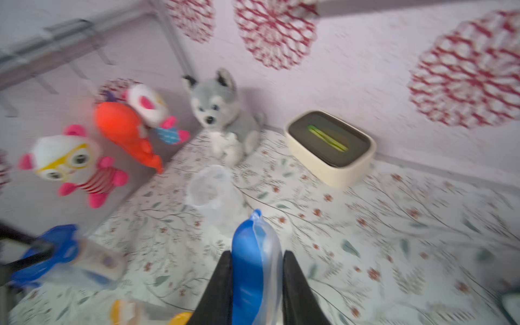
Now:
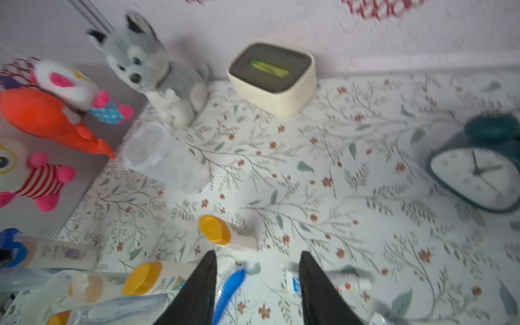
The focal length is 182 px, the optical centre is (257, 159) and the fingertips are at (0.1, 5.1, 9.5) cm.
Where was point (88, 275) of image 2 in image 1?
[134, 305]
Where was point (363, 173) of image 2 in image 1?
[416, 278]
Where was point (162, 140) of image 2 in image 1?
[225, 187]
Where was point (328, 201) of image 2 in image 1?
[374, 298]
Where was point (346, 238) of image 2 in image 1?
out of view
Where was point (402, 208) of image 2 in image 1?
out of view
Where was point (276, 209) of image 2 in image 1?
[313, 285]
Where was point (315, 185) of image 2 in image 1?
[360, 274]
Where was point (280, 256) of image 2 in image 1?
out of view
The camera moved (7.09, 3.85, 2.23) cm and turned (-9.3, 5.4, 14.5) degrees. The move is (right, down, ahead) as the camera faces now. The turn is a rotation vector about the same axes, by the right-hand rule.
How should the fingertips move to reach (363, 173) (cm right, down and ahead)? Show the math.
In image 1: (416, 278)
Lens distortion: small
With the camera's turn undone = (416, 278) rotated by (9.3, -5.4, -14.5) degrees = (396, 199)
Disparity in x = 396 - 363 = 33 px
Pixels from centre = 396 - 257 = 139 px
Depth = (focal length * move right - pixels from centre * move ahead) / disparity = (182 * 7.09 - 139 * 2.23) / 33 = (1290.38 - 309.97) / 33 = 980.41 / 33 = 29.7 cm
Right of the camera = (x - centre x) * depth / focal length = (363 - 257) * 29.7 / 182 = 17.3 cm
Down from the camera = (y - centre y) * depth / focal length = (173 - 159) * 29.7 / 182 = 2.3 cm
Offset = (right, down, depth) - fingertips = (17.3, 2.3, 29.7) - (0.1, 5.1, 9.5) = (17.2, -2.8, 20.2) cm
Between the fingers? no
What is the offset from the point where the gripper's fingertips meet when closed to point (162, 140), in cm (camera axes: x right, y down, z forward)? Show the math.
In image 1: (225, 187)
Lens distortion: small
With the camera's turn undone = (225, 187) rotated by (9.3, -5.4, -14.5) degrees = (212, 167)
Disparity in x = 212 - 162 = 50 px
Pixels from centre = 212 - 257 = -45 px
Depth = (focal length * move right - pixels from centre * move ahead) / disparity = (182 * 7.09 - (-45) * 2.23) / 50 = (1290.38 - (-100.35)) / 50 = 1390.73 / 50 = 27.8 cm
Right of the camera ~ -14.6 cm
Down from the camera ~ -2.6 cm
Offset = (right, down, depth) - fingertips = (-14.6, -2.6, 27.8) - (0.1, 5.1, 9.5) = (-14.7, -7.7, 18.3) cm
Between the fingers? no
